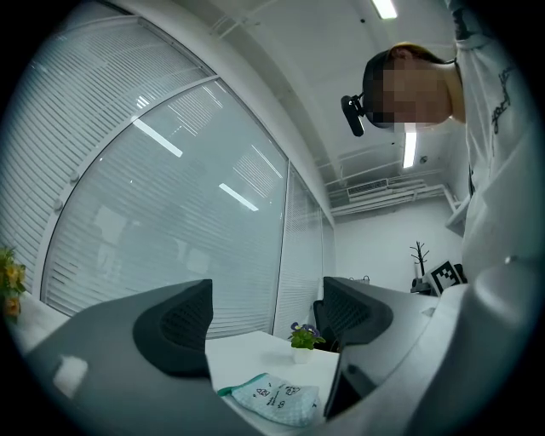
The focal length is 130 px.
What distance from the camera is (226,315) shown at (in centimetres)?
48.6

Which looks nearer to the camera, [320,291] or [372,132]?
[320,291]

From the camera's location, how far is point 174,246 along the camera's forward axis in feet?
1.28

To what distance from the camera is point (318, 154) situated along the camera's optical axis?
2463 millimetres

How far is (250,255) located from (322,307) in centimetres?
106.5

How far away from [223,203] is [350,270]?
112.97 inches

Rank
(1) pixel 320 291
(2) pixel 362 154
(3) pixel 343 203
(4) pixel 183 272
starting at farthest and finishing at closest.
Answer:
(3) pixel 343 203 → (2) pixel 362 154 → (1) pixel 320 291 → (4) pixel 183 272

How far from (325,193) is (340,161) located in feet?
2.55

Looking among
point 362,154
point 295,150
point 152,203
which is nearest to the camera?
point 152,203

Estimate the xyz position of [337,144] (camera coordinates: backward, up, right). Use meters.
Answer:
(-2.085, 1.381, 1.238)

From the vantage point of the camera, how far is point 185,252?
1.382 feet

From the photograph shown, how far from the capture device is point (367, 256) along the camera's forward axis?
7.655 feet

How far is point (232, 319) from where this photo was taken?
49.8 cm

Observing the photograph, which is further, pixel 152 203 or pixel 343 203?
pixel 343 203

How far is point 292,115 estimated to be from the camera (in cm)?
186.6

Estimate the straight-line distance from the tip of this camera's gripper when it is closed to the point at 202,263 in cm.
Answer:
48.0

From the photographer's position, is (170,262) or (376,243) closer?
(170,262)

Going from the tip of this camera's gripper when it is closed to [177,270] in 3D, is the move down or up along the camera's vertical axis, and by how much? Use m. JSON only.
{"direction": "down", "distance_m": 0.139}

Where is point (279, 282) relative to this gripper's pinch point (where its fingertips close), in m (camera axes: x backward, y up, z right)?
(-0.707, -0.392, 0.043)

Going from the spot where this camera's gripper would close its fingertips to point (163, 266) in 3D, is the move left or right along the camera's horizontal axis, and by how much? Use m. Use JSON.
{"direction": "left", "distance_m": 0.381}

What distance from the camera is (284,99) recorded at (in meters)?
1.64

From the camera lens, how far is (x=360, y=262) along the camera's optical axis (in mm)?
2347

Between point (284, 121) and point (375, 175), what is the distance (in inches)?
96.29

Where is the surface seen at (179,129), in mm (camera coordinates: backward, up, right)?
(-448, 411, -432)

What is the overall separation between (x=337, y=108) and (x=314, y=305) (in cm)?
275.8

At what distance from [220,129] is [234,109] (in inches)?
13.10

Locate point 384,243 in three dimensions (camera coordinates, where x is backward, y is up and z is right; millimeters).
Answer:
(-2256, -572, 2461)
